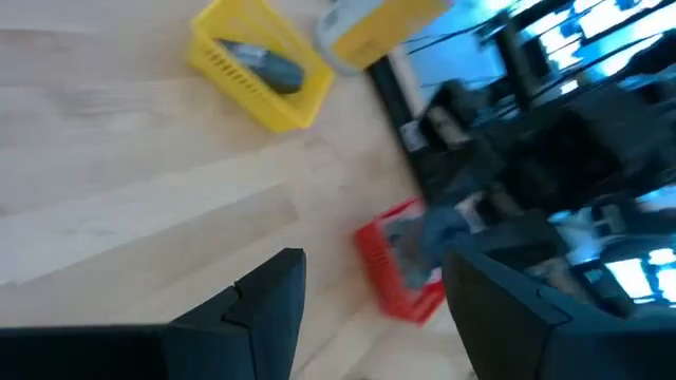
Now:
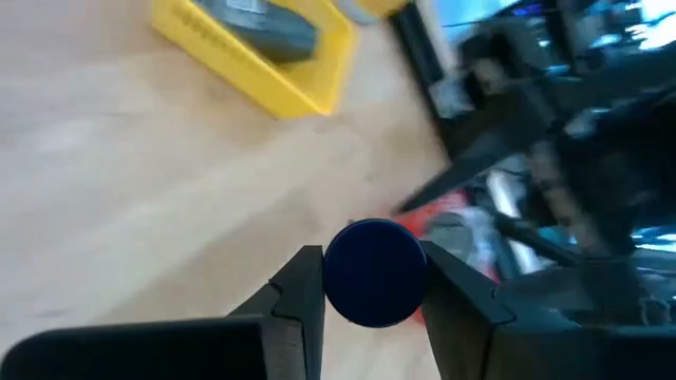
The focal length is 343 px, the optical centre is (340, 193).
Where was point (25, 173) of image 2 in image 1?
[97, 142]
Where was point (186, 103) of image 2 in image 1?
[204, 113]
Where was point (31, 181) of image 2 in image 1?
[99, 147]
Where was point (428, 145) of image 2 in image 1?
[399, 171]
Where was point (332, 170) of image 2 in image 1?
[311, 176]
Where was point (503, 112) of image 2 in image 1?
moved
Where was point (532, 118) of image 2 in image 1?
moved
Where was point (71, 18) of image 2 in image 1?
[137, 52]
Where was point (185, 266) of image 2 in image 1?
[191, 222]
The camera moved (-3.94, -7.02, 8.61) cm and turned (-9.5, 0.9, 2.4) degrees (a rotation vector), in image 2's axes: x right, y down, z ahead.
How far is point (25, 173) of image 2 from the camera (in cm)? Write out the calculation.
Match in image 1: (97, 142)
Lens distortion: small
Corrected for the turn = (97, 142) rotated by (9.5, -0.9, -2.4) degrees = (76, 92)
Disparity in y = 92 − 173 = -81 px
Pixels from centre = 92 − 193 = -101 px
Depth = (focal length × move down − pixels from centre × move ahead) ÷ disparity = (343 × (-7.02) − (-101) × 8.61) ÷ (-81) = (-2407.86 − (-869.61)) ÷ (-81) = -1538.25 ÷ (-81) = 19.0 cm
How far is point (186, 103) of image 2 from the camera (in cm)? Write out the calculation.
Match in image 1: (204, 113)
Lens distortion: small
Corrected for the turn = (204, 113) rotated by (9.5, -0.9, -2.4) degrees = (186, 56)
Disparity in y = 56 − 103 = -47 px
Pixels from centre = 56 − 193 = -137 px
Depth = (focal length × move down − pixels from centre × move ahead) ÷ disparity = (343 × (-7.02) − (-137) × 8.61) ÷ (-47) = (-2407.86 − (-1179.57)) ÷ (-47) = -1228.29 ÷ (-47) = 26.1 cm
